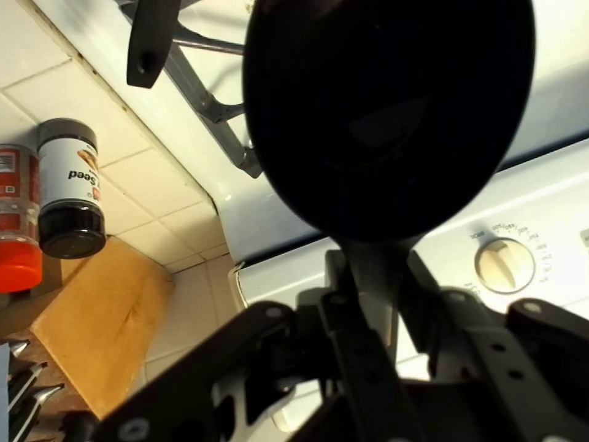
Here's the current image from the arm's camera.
Report the depth value at the dark pan at 388,208. [inches] -> I'd estimate 6.3 inches.
Estimate the camera's range to the jars at 72,172. [inches] -> It's 13.5 inches away.
In the actual world, the dark pan at 388,208 is how far from the jars at 72,172? [inches] -> It comes to 10.8 inches.
Guess how far point 57,174 is from the lens. [inches] -> Looks like 13.3 inches.
If you measured straight from point 284,322 to the control panel at 566,264 with a ruler, what would you get? [inches] -> They're about 14.9 inches apart.
Roughly how far is point 283,328 from point 376,277 in the actual scene? [inches] -> About 2.0 inches apart.
How far back from the lens is the control panel at 566,264? [inches] -> The camera is 15.9 inches from the control panel at 566,264.
Verify: point 174,183 has smaller depth from the camera than point 183,365. -> No.
